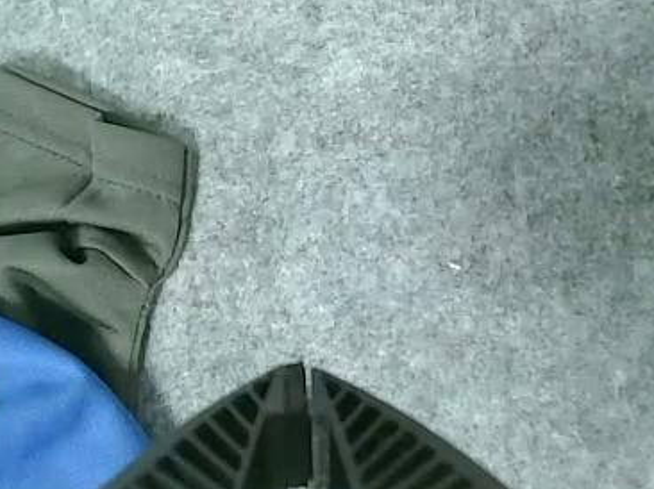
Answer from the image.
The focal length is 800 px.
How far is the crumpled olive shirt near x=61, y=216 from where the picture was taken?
225 millimeters

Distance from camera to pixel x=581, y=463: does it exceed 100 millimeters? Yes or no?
Yes

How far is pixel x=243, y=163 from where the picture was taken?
234 millimeters

